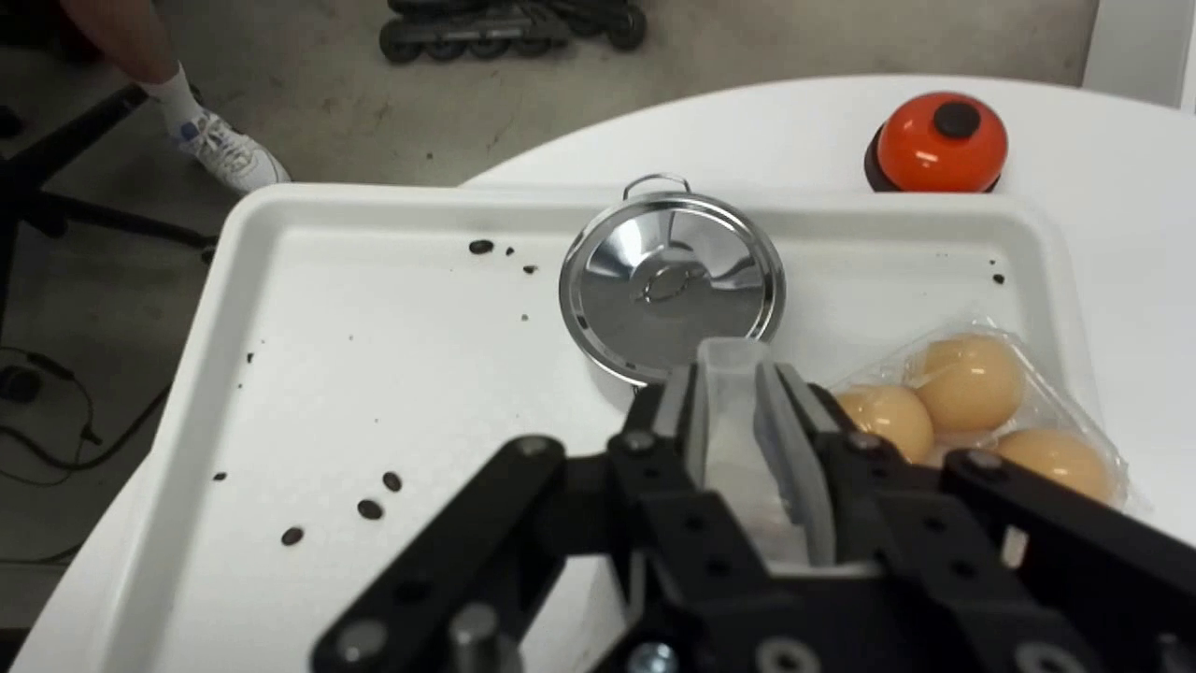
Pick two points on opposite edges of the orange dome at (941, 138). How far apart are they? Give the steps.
True span ≈ 5.5 cm
Edge pixels: (940, 191), (942, 91)
Span in the image = √((942 − 940)² + (191 − 91)²) = 100 px
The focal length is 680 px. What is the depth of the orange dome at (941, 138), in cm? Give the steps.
Distance from the camera = focal length × true span ÷ span in the image = 680 × 5.5 ÷ 100 = 37.4 cm
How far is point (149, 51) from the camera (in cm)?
111.6
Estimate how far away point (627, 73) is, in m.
1.40
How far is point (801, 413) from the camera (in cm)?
14.5
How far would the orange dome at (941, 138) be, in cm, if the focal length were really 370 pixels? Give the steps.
Distance from the camera = focal length × true span ÷ span in the image = 370 × 5.5 ÷ 100 = 20.4 cm
